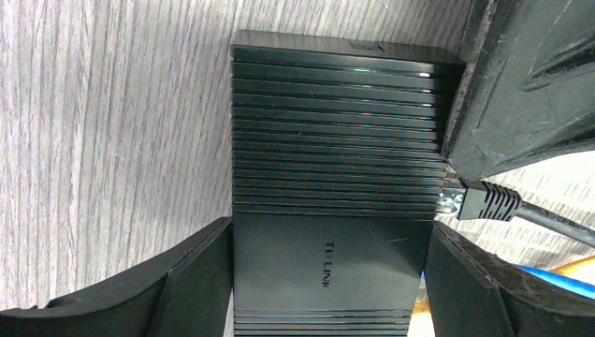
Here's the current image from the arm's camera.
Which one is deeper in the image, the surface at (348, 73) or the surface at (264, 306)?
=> The surface at (264, 306).
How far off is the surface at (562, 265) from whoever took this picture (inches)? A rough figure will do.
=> 7 inches.
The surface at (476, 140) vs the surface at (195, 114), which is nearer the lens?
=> The surface at (476, 140).
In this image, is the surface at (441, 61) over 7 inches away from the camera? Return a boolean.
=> False
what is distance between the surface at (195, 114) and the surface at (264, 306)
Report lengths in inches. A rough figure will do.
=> 3 inches.
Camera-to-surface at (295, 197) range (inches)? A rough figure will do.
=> 5 inches.
